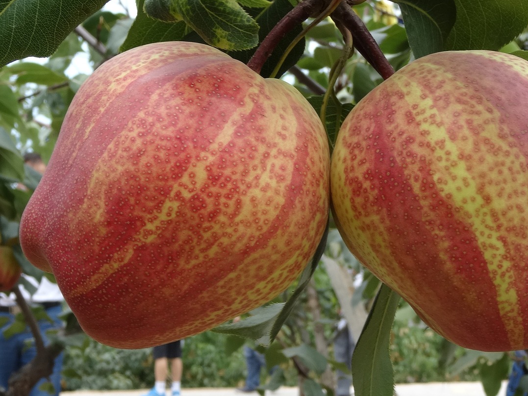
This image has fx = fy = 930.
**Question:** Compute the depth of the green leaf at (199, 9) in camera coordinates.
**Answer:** ~10.3 inches

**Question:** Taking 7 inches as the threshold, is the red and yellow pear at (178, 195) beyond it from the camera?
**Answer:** Yes

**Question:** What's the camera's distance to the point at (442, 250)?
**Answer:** ~9.9 inches

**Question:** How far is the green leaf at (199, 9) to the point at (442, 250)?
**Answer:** ~3.7 inches

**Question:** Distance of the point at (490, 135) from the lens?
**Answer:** ~10.0 inches

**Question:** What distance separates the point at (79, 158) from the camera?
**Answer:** ~10.2 inches

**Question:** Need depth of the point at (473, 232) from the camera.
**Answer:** ~9.9 inches

